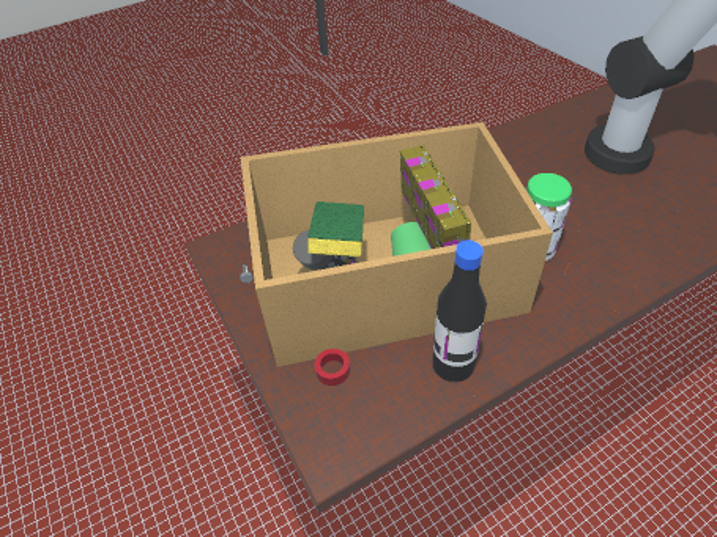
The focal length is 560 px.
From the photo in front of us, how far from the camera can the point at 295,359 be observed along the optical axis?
0.80 meters

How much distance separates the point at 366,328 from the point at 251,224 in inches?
8.16

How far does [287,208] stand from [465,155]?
303 millimetres

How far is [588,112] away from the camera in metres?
1.19

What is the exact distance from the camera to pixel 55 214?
238.6 centimetres

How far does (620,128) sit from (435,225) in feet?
1.65

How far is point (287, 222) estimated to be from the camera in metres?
0.94

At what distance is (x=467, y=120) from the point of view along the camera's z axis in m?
2.73

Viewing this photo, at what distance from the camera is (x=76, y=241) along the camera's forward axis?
227.7cm

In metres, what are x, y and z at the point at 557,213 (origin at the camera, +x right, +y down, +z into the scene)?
(0.297, -0.082, 0.819)

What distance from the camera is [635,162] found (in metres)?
1.02

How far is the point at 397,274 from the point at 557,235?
1.010 feet

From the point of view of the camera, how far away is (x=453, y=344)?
703 mm

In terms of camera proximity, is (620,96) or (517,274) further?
(620,96)

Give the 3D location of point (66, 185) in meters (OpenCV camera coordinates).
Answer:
(-1.235, -0.359, 2.512)

